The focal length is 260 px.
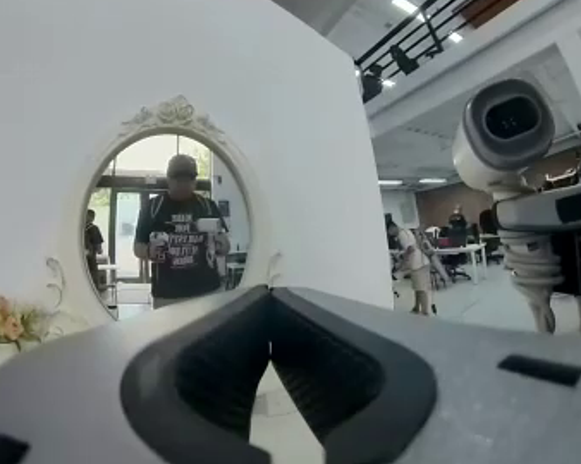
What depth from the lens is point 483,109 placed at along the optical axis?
0.156 metres

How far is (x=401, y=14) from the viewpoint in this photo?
13.623 feet

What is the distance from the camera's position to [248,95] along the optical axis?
0.754 m

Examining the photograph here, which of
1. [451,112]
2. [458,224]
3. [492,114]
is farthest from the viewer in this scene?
[458,224]

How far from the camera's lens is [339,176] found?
93.1 centimetres

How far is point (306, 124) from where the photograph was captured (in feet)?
2.861

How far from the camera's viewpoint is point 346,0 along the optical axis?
11.093 feet

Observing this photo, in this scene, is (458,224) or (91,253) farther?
(458,224)

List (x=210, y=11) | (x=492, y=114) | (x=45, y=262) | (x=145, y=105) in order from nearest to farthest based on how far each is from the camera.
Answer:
(x=492, y=114), (x=45, y=262), (x=145, y=105), (x=210, y=11)

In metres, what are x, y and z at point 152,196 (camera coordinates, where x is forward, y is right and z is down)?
(0.627, -0.366, -0.081)

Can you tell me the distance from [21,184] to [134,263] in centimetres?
34.6

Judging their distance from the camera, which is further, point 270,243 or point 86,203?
point 270,243

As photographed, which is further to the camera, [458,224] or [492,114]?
[458,224]

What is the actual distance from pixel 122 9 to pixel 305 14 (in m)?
5.173

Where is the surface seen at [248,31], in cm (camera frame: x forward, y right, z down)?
(77.3, -14.9, -74.7)

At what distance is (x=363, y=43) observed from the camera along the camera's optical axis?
493.4cm

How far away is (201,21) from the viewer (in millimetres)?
674

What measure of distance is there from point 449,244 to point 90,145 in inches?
250.58

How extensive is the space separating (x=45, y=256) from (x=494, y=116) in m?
0.796

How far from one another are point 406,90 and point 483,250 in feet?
12.595

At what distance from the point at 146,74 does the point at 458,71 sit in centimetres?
307.7

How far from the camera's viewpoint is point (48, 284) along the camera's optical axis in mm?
472

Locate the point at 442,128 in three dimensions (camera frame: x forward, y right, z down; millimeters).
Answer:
(3402, 2315, -1429)
